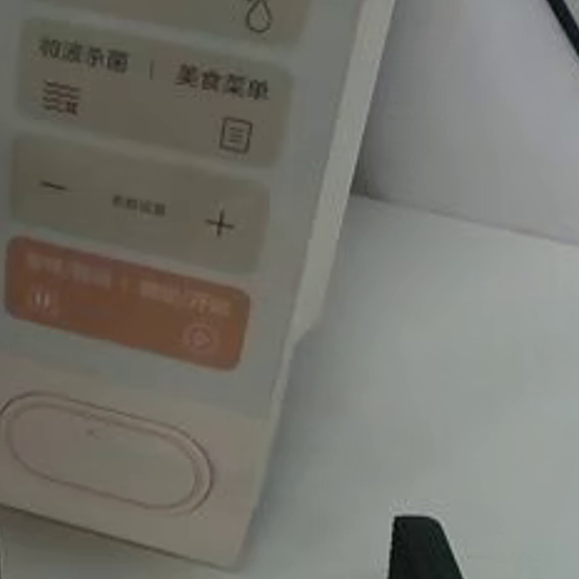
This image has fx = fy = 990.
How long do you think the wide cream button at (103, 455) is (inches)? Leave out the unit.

2.2

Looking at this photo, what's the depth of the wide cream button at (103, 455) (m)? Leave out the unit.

0.255

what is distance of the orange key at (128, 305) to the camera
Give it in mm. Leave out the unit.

233

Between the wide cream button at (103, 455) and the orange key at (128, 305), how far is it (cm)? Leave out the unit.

4.7

